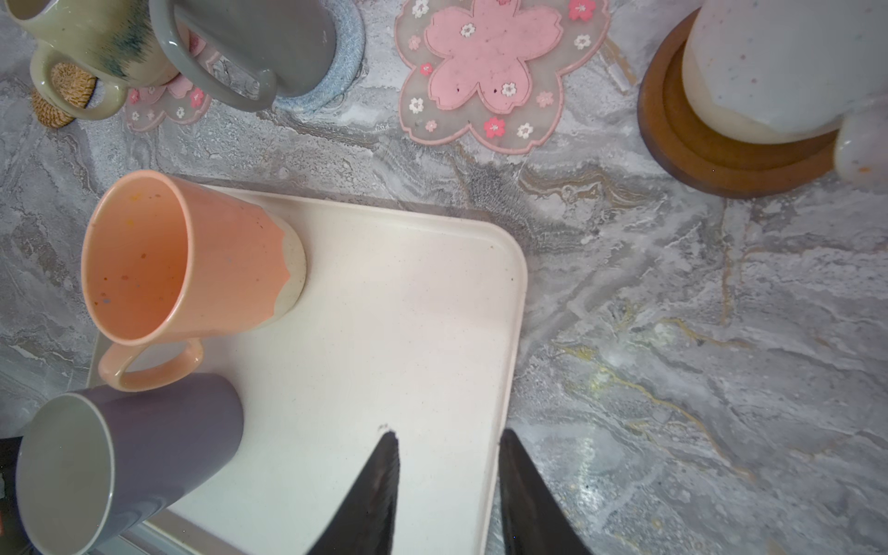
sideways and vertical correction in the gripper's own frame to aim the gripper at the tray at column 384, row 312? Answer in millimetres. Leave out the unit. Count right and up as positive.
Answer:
(-43, -41)
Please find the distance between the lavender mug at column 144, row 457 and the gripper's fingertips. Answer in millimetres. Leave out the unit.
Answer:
208
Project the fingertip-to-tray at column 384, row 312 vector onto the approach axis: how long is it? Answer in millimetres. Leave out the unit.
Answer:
130
